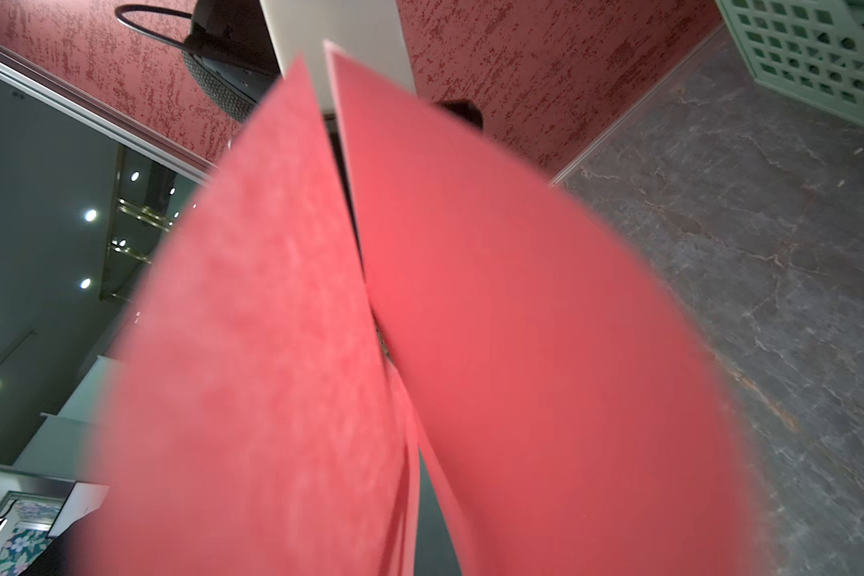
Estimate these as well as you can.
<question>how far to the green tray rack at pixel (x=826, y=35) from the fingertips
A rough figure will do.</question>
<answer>41 centimeters</answer>
